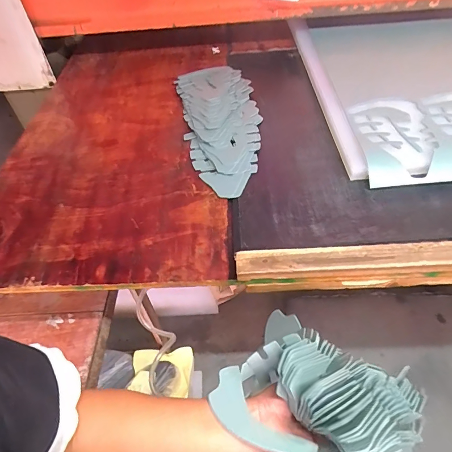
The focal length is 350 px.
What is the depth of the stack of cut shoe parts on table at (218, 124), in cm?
66.0
